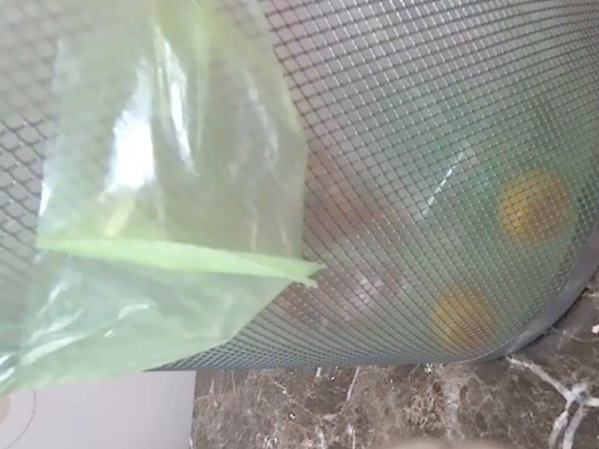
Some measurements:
For the surface at (224,89) and the surface at (342,121), whose distance to the camera is larger?
Answer:
Probably the surface at (342,121).
What is the depth value of the surface at (317,32)? A rough figure will do.
Answer:
About 6 inches.
Out of the surface at (381,50) and the surface at (240,114), which is closer in?
Answer:
Closer: the surface at (240,114)
Guess how far the surface at (254,256) is from the lens. A rough figure will do.
Answer:
That's 6 inches.
Could you estimate how far the surface at (100,196) is from the camera? A rough figure will do.
Answer:
It's about 5 inches away.
